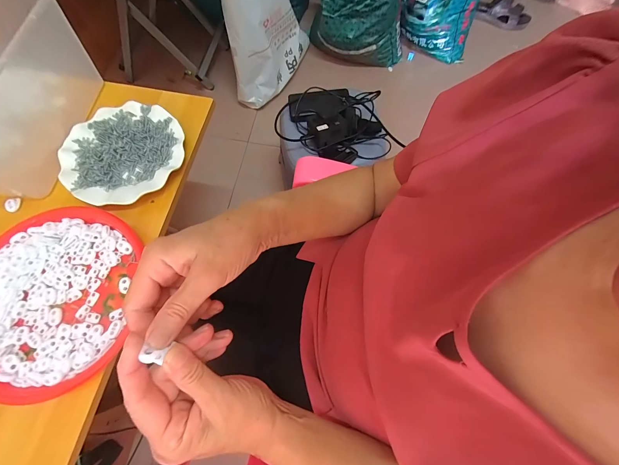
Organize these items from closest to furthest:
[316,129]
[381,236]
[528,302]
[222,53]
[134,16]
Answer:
[528,302]
[381,236]
[316,129]
[134,16]
[222,53]

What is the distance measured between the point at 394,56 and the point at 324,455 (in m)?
1.230

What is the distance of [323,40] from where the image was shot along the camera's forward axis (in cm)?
101.0

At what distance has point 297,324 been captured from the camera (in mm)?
414

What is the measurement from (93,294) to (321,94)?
0.597 m

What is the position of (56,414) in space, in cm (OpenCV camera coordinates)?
(-32.4, 23.2, 35.6)

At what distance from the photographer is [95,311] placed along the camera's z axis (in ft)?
1.205

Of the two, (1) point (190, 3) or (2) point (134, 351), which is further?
(1) point (190, 3)

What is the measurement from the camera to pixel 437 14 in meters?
0.918

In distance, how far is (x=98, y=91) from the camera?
47.4cm

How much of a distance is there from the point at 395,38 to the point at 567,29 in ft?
3.345

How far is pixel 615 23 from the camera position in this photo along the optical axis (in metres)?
0.159

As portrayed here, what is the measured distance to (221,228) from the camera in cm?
21.4

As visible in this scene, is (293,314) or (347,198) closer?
(347,198)

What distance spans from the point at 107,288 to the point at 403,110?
130.4cm

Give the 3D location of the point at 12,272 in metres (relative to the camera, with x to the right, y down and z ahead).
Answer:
(-0.395, 0.052, 0.367)

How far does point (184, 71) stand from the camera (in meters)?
1.006

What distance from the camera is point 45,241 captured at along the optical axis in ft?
1.258

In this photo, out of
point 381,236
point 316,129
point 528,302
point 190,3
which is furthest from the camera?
point 190,3

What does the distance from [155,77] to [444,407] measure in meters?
1.321

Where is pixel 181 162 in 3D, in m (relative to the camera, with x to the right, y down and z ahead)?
(-0.193, -0.106, 0.416)

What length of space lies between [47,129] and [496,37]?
1.397 meters

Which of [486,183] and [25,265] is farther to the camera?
[25,265]
